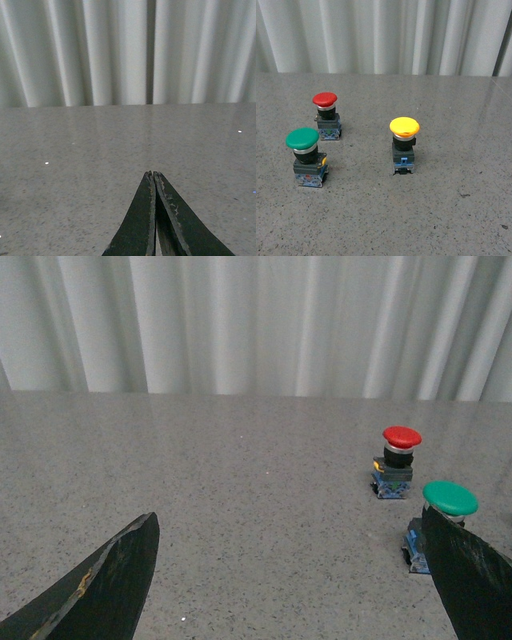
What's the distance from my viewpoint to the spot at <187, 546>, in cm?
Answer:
roughly 29.5 cm
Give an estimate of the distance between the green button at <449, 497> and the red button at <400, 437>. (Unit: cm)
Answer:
roughly 9.4 cm
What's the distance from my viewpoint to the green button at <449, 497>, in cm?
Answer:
roughly 24.7 cm
